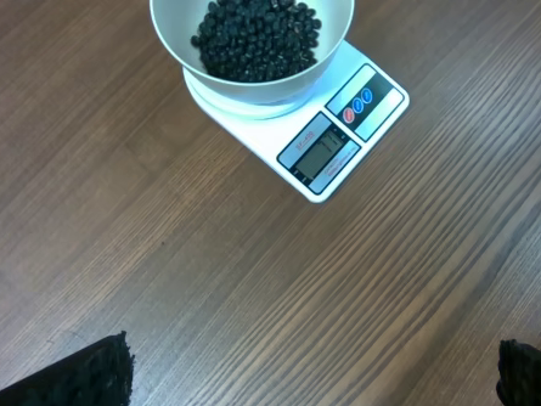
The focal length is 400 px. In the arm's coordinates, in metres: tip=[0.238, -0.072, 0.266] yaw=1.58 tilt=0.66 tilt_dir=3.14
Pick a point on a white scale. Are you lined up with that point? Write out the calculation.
White scale: at (313, 134)
Going straight down, the gripper lands at: (317, 317)
Error right in the picture ≈ -0.006 m
Error up in the picture ≈ 0.174 m
Picture right, in the arm's axes = (cos(yaw), sin(yaw)) = (cos(1.58), sin(1.58)) = (-0.009, 1.000)
Picture up, in the arm's axes = (-sin(yaw), cos(yaw)) = (-1.000, -0.009)
Move = error right × picture right + error up × picture up = -0.006 × (-0.009, 1.000) + 0.174 × (-1.000, -0.009) = (-0.174, -0.008) m
Target = tip + move = (0.238, -0.072) + (-0.174, -0.008) = (0.064, -0.080) m
Length of the move = √((-0.174)² + (-0.008)²) = 0.174 m
Lined up (within 0.02 m)? 0.174 ≥ 0.02, so no
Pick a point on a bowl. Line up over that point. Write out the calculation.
Bowl: at (286, 86)
Going straight down, the gripper lands at: (317, 317)
Error right in the picture ≈ -0.028 m
Error up in the picture ≈ 0.184 m
Picture right, in the arm's axes = (cos(yaw), sin(yaw)) = (cos(1.58), sin(1.58)) = (-0.009, 1.000)
Picture up, in the arm's axes = (-sin(yaw), cos(yaw)) = (-1.000, -0.009)
Move = error right × picture right + error up × picture up = -0.028 × (-0.009, 1.000) + 0.184 × (-1.000, -0.009) = (-0.184, -0.030) m
Target = tip + move = (0.238, -0.072) + (-0.184, -0.030) = (0.054, -0.102) m
Length of the move = √((-0.184)² + (-0.030)²) = 0.186 m
Lined up already (within 0.02 m)? 0.186 ≥ 0.02, so no
